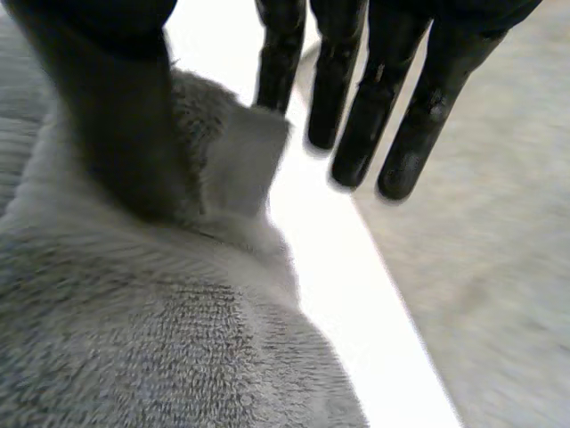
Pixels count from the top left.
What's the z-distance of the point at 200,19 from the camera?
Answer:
472 millimetres
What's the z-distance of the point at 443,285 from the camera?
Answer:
538 millimetres
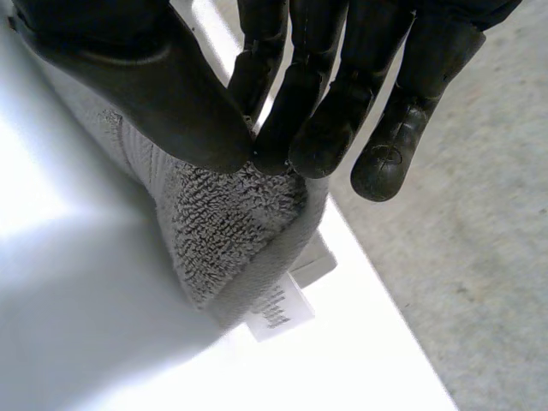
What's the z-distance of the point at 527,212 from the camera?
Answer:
496 millimetres
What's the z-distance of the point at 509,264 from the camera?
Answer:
506 millimetres
